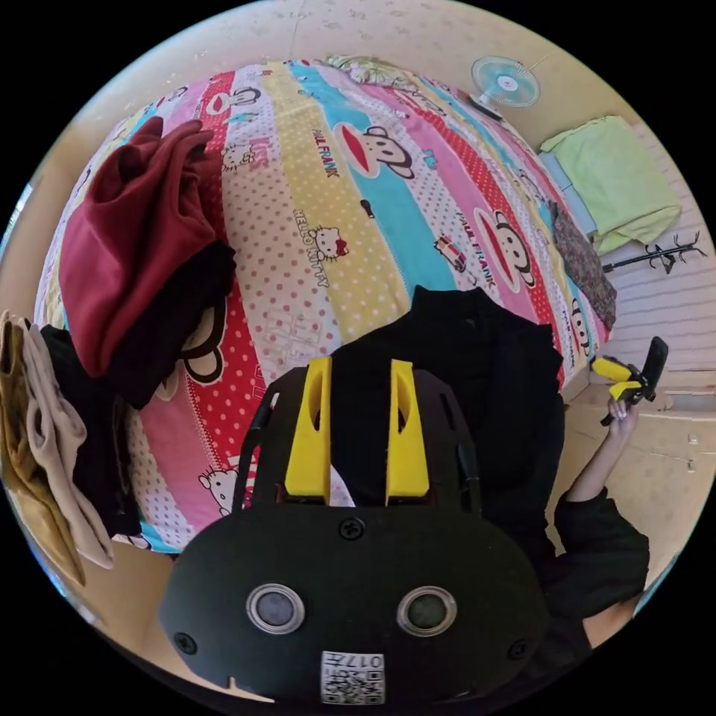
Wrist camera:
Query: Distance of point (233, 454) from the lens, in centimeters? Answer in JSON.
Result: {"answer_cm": 21.2}
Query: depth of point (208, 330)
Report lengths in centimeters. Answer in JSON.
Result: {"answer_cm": 21.6}
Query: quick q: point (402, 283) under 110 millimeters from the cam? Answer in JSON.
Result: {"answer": false}
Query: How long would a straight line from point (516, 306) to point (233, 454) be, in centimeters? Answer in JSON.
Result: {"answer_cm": 52.5}
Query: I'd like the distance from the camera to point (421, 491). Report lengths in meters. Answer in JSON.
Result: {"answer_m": 0.060}
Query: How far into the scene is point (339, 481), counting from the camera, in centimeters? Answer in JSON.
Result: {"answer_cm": 24.2}
